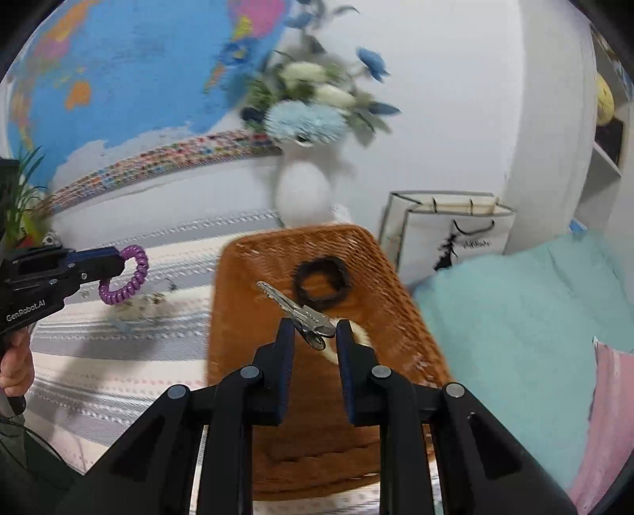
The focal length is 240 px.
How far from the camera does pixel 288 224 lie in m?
0.413

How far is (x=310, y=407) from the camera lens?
7.64 inches

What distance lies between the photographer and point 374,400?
68 mm

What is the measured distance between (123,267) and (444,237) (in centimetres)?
53.5

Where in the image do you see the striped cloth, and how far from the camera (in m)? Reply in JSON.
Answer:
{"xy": [119, 357], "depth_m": 0.234}

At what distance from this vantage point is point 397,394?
0.065 meters

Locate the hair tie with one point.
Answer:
(127, 277)

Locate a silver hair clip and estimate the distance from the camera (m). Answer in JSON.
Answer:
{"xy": [301, 311], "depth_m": 0.141}

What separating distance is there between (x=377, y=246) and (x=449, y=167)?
35.8 centimetres

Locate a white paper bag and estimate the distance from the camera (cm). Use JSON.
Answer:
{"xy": [448, 234], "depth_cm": 46.1}

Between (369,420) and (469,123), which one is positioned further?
(469,123)

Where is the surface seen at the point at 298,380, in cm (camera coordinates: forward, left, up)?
(21.3, 1.6, -11.1)

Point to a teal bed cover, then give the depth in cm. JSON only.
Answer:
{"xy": [515, 317], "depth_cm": 25.3}

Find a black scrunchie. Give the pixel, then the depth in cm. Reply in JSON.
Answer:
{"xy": [321, 283], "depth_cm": 31.5}

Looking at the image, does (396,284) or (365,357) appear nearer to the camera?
(365,357)

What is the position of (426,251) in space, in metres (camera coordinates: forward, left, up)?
(0.484, -0.237, 0.026)

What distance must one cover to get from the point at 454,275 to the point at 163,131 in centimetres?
54.5

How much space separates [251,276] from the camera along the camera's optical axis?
317mm

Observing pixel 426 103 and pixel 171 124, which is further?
pixel 426 103

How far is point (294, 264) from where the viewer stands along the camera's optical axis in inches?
13.17

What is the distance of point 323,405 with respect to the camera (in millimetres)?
195

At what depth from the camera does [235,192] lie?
45.8 cm

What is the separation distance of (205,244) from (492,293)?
474 millimetres
